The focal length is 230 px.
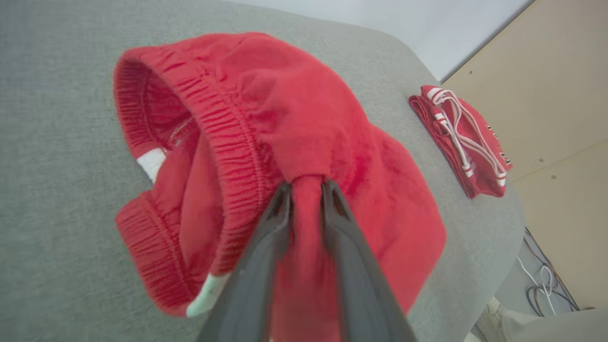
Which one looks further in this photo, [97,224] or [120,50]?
[120,50]

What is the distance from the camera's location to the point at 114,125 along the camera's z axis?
5.79 inches

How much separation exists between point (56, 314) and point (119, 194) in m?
0.065

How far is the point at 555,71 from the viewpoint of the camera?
725mm

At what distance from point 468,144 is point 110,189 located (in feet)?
1.165

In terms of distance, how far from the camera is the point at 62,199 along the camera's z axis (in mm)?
117

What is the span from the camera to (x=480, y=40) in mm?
905

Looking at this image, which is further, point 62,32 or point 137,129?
point 62,32

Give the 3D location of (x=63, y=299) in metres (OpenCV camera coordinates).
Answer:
(-0.115, 0.056, 0.102)

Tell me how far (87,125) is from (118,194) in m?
0.052

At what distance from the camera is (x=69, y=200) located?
0.118 metres

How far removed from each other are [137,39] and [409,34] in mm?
798

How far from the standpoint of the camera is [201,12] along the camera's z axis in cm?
25.5

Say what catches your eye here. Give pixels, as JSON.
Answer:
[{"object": "fabric", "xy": [285, 118]}]

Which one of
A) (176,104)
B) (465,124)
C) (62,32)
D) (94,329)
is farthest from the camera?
(465,124)

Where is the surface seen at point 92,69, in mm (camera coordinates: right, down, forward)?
(-154, -82, 158)

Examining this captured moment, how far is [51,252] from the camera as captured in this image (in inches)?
4.17

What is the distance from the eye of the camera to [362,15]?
1.898ft
